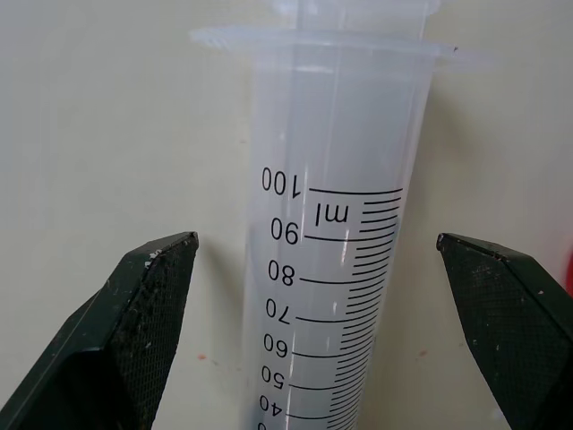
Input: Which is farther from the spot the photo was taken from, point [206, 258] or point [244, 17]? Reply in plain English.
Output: Point [206, 258], by depth.
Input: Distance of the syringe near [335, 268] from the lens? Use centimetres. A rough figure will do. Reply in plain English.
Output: Maybe 8 centimetres.
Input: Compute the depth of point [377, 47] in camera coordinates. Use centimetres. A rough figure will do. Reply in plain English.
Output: 7 centimetres, roughly.
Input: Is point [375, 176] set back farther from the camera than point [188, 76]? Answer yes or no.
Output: no
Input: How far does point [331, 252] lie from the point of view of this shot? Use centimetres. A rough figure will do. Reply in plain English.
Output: It's about 8 centimetres away.
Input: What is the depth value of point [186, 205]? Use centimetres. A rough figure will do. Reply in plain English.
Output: I'd estimate 11 centimetres.
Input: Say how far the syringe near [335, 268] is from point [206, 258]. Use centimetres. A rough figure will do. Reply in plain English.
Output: Best guess: 5 centimetres.
